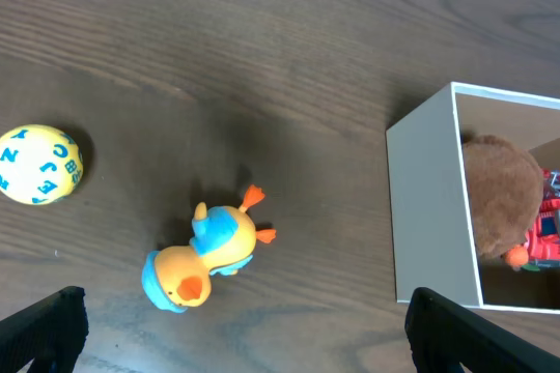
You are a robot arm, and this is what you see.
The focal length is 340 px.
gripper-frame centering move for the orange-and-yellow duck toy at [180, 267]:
left by 5 cm, down by 10 cm
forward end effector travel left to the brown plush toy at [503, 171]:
20 cm
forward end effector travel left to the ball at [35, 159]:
16 cm
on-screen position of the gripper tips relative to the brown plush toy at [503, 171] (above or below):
below
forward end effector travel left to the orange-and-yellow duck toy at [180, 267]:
13 cm
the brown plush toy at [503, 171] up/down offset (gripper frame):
down by 5 cm
